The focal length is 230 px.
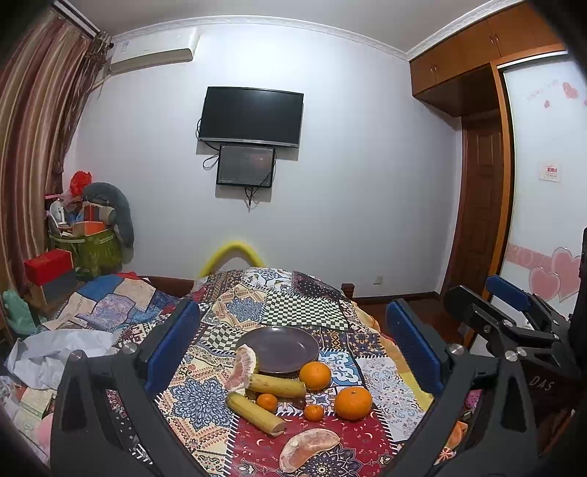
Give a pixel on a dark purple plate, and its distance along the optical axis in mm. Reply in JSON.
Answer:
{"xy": [278, 347], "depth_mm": 503}

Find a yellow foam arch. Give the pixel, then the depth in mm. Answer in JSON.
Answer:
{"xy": [232, 254], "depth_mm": 1662}

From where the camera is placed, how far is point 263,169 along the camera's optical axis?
1521 mm

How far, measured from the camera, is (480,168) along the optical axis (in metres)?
1.533

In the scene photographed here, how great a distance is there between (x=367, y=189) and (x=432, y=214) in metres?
0.798

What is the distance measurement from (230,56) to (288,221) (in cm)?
147.1

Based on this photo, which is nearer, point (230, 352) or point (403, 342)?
point (403, 342)

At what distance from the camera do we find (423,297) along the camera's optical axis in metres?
2.113

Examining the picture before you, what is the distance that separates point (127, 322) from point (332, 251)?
1524 millimetres

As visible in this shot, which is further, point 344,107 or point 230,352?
point 344,107

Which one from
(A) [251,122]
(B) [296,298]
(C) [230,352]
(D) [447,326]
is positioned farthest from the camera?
(D) [447,326]

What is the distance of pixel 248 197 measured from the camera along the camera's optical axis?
1620 millimetres

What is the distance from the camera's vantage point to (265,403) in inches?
11.91

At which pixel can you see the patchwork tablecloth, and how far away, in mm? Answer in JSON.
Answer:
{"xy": [205, 396], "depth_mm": 302}

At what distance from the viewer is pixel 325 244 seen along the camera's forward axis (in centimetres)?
179.5

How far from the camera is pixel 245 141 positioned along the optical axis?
1460 millimetres

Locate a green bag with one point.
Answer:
(89, 249)

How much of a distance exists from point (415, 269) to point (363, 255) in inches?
25.85

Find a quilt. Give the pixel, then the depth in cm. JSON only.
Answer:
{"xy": [106, 304], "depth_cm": 71.0}

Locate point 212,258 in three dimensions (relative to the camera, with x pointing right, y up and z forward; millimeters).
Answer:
(-623, -167, 1640)

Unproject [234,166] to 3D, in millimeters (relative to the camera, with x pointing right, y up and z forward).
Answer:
(-417, 488, 1481)

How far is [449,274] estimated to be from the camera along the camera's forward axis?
1934mm

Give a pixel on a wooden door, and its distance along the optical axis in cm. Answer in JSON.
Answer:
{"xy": [478, 206], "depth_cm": 159.2}
